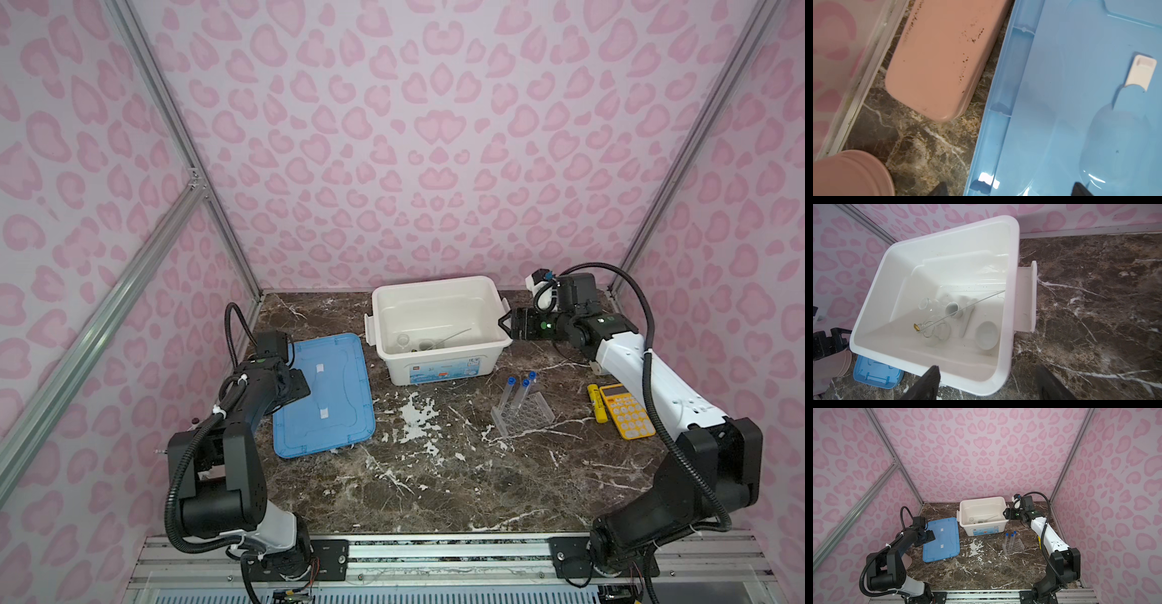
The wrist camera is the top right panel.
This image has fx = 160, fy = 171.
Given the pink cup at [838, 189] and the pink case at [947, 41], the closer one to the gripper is the pink case.
